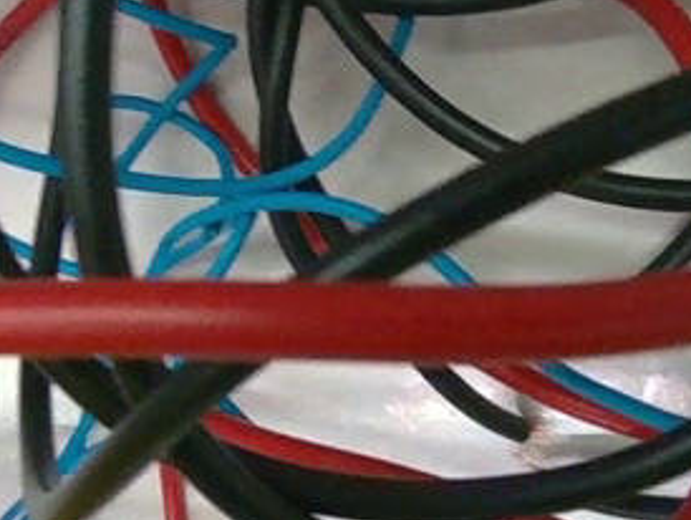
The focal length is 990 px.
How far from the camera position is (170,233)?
137 millimetres

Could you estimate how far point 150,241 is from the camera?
0.470ft

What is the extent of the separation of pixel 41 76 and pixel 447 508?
0.305ft

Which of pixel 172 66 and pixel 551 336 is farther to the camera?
pixel 172 66

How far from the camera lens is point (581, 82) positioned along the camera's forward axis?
0.109 m

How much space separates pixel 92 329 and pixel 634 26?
0.076 metres

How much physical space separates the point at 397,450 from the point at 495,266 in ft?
0.108

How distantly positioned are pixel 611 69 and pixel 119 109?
67 mm

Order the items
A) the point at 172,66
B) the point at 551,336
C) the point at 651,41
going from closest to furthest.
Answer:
the point at 551,336
the point at 651,41
the point at 172,66

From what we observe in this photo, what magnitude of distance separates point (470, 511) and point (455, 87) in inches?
2.16

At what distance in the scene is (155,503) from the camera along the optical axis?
165 millimetres

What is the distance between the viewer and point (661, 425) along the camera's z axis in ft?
0.384

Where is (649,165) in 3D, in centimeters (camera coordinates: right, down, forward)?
(3.4, -1.0, 11.0)

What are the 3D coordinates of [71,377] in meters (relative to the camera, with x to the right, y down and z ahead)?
(-0.020, 0.009, 0.074)

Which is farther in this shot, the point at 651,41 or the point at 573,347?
the point at 651,41

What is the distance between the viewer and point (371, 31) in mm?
105

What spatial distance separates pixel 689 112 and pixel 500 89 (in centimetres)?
5.8

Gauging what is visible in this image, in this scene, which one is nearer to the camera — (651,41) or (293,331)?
(293,331)

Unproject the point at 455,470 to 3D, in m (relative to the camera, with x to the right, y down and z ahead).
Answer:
(0.015, 0.029, 0.137)

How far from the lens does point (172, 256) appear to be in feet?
0.453

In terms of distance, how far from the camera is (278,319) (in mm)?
48

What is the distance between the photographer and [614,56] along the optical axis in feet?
0.351

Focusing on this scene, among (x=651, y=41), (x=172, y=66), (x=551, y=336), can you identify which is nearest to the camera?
(x=551, y=336)
